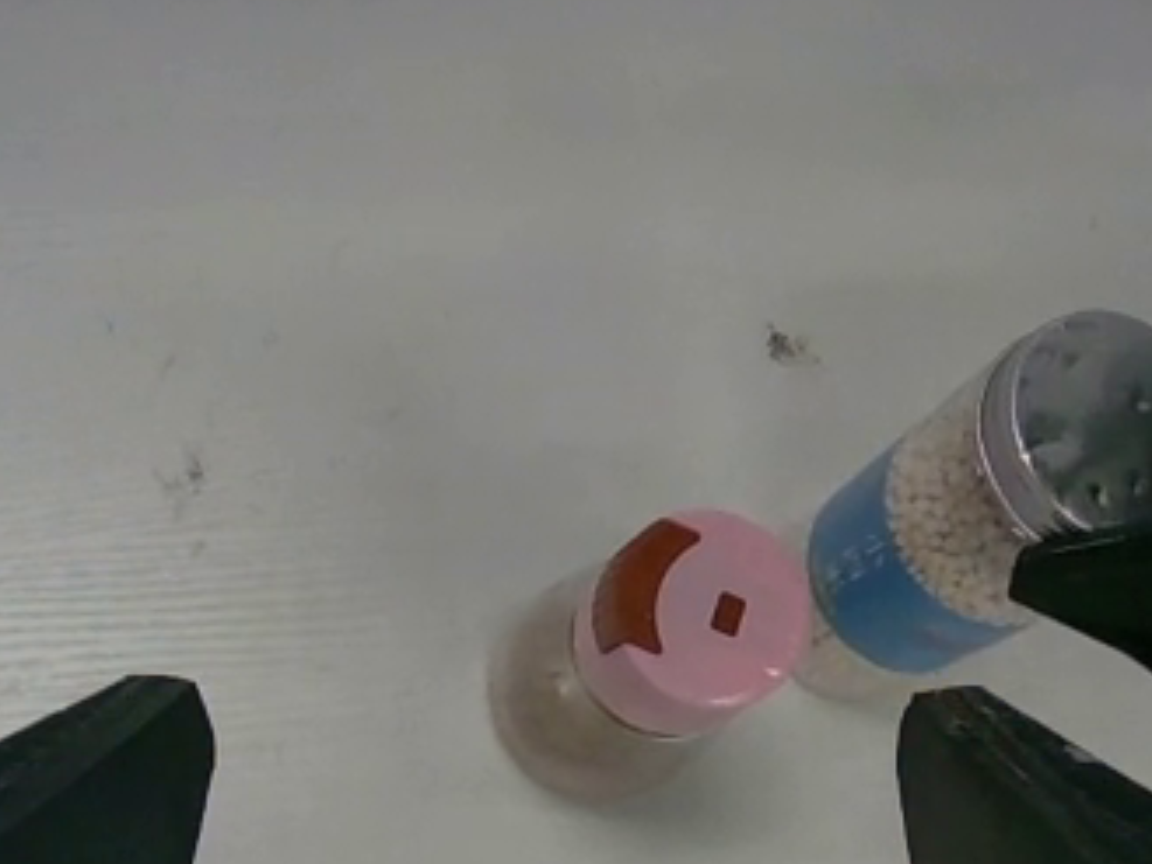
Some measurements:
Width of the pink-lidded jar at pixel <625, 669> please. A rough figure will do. 5 centimeters
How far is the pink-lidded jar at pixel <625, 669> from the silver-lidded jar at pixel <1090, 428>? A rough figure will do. 11 centimeters
